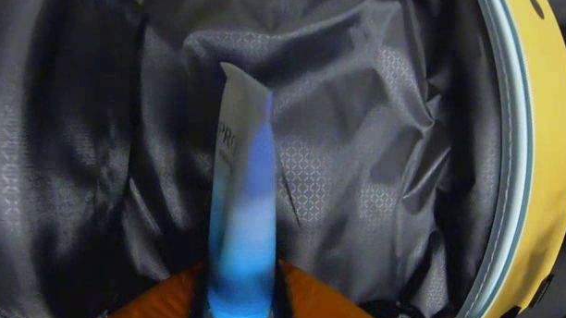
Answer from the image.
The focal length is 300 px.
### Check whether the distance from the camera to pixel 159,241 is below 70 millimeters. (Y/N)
N

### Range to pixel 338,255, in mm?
The camera is 168 millimeters from pixel 338,255.

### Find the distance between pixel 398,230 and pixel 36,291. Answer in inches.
The distance is about 7.6 inches.

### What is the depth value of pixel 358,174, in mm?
I'd estimate 164 millimeters.

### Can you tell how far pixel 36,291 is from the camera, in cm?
About 6.8 centimeters.

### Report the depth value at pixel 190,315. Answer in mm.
88 millimeters or so.

